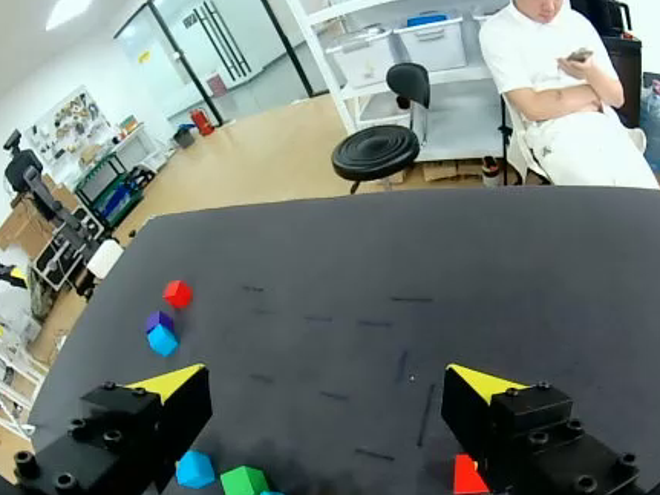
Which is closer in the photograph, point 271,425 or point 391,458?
point 391,458

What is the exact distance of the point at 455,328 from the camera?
0.28m

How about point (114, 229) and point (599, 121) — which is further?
point (114, 229)

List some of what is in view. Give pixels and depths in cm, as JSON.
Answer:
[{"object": "lone red cube", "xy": [469, 475], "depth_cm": 18.1}]

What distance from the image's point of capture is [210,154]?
3.56 metres

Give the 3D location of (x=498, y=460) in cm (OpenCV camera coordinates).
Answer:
(4.2, 5.3, 5.9)

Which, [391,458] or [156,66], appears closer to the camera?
[391,458]

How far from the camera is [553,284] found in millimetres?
263

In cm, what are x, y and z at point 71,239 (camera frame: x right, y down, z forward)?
(-216.5, -8.2, 207.2)

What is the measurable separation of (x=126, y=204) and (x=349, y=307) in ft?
13.93

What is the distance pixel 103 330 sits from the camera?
1.738ft

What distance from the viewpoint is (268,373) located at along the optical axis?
330 millimetres

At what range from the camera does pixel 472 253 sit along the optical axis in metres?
0.33

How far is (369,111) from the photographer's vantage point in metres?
1.63

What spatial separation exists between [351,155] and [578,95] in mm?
821

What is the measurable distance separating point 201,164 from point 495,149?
3119 millimetres

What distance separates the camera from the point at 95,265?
2133 mm

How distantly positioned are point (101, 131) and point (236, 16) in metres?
2.53
